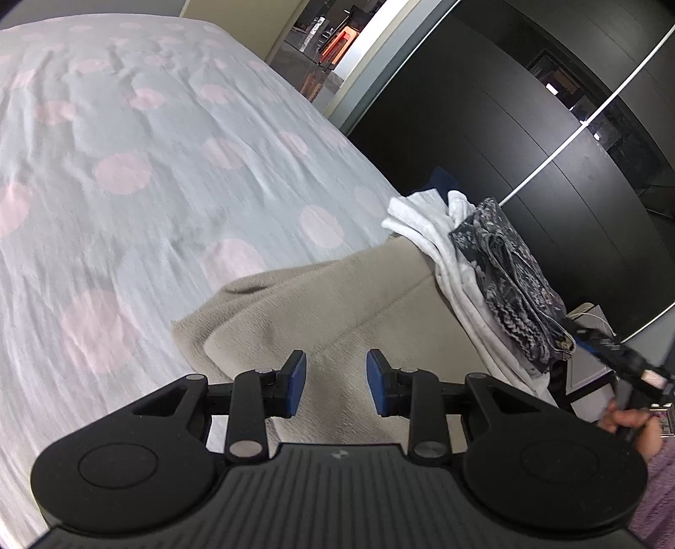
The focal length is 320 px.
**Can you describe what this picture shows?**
A black two-fingered gripper is held over a beige folded cloth item on a pale surface with pink dots, with more folded fabric beside it and a person's hand at the right edge.

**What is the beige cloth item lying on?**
A pale sheet with pink dots

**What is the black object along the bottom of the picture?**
It is a gripper with two fingers tipped in blue.

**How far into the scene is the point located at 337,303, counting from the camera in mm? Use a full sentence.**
Along the camera's viewing axis, the point located at 337,303 is 251 mm out.

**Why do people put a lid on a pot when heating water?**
A lid keeps the heat in so the water boils sooner.

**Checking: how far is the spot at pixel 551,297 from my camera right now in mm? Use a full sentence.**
The z-distance from the camera to the spot at pixel 551,297 is 392 mm.

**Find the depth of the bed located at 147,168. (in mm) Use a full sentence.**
The z-distance from the camera to the bed located at 147,168 is 296 mm.

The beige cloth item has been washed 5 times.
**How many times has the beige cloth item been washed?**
5 times

